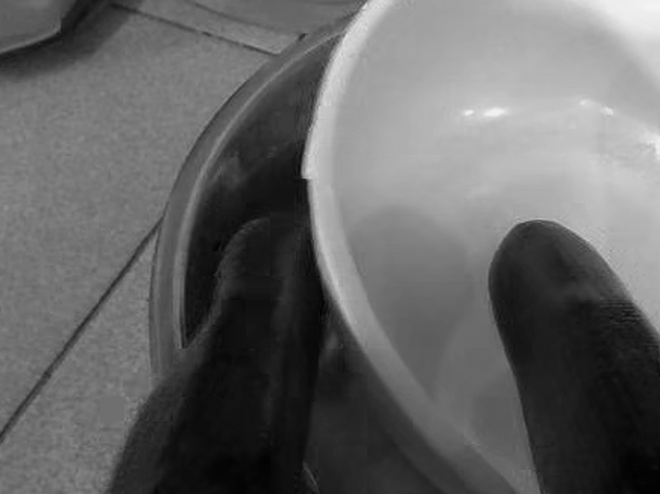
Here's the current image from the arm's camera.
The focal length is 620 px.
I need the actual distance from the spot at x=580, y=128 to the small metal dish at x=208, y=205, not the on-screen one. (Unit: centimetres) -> 8
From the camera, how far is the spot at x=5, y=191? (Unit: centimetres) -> 17
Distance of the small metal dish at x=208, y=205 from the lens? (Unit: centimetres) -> 14
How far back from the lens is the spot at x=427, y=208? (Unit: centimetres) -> 12
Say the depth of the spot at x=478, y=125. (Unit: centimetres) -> 13
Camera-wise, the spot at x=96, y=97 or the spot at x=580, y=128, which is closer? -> spot at x=580, y=128
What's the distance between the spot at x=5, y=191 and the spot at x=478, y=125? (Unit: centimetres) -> 13
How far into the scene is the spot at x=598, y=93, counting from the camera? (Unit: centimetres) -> 13
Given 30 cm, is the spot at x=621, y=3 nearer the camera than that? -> Yes
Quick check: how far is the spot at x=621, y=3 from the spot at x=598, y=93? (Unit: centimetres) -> 2
